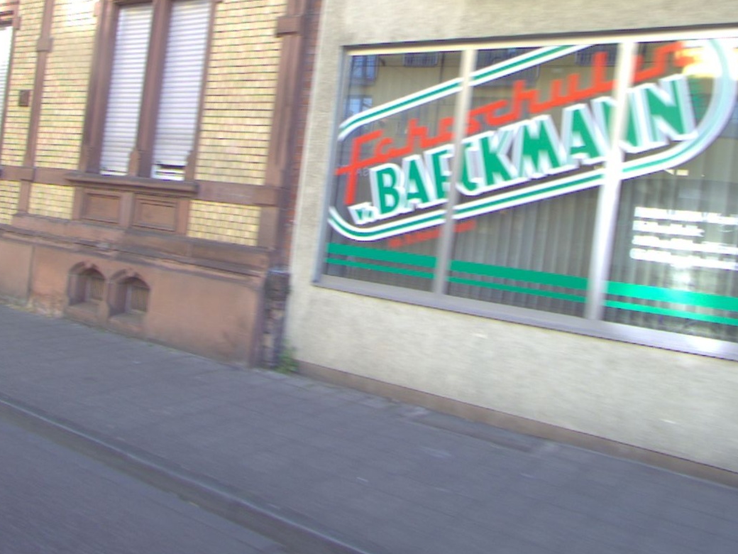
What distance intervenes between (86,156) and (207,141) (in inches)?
84.5

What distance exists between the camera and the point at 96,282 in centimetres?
884

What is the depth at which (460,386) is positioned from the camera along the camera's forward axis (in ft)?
20.0

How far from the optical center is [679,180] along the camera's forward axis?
562 cm

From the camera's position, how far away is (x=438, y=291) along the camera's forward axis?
635 cm

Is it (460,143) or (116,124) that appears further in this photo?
(116,124)

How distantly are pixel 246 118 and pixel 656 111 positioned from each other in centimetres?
410

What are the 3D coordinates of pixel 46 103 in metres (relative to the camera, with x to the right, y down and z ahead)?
(-4.36, -2.26, 9.50)

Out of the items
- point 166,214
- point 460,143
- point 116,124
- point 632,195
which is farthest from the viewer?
point 116,124

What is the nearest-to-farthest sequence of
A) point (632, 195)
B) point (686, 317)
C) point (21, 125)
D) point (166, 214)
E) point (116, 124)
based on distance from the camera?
point (686, 317)
point (632, 195)
point (166, 214)
point (116, 124)
point (21, 125)

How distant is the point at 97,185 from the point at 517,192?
5.28 m

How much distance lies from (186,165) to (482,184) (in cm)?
355

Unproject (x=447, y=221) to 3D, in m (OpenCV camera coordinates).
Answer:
(0.71, -0.48, 6.29)

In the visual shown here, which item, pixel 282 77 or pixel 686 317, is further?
pixel 282 77

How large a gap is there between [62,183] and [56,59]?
165 centimetres

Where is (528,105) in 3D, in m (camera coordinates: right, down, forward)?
(1.45, -1.50, 6.34)

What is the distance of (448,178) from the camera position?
6.34 meters

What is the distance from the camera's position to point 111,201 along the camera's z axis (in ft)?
28.5

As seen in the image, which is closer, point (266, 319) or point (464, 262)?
point (464, 262)

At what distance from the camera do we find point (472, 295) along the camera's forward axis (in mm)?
6565

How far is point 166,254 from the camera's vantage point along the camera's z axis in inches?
314

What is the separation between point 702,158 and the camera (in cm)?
551

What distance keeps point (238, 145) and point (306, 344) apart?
85.8 inches
